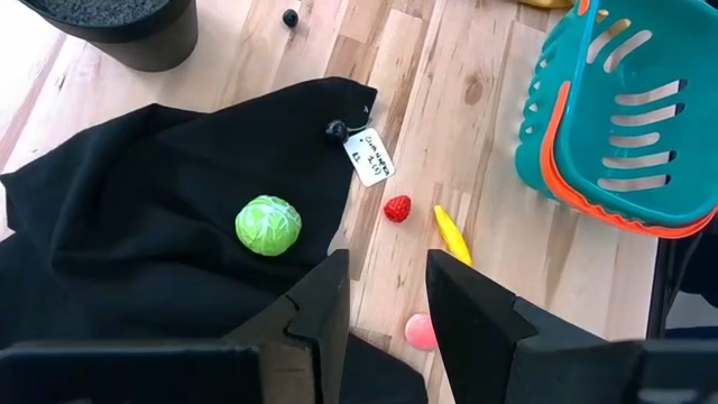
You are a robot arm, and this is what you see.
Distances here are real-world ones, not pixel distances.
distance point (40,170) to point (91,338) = 5.3 inches
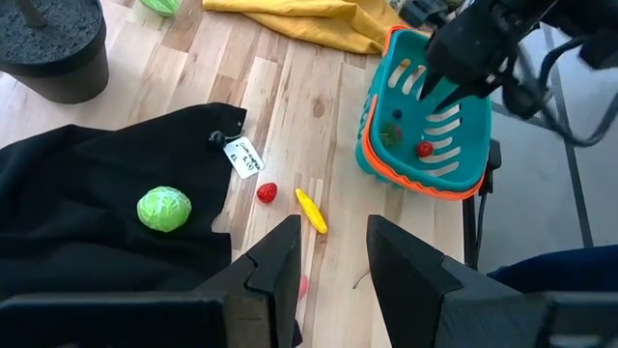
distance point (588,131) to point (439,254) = 105.9 inches
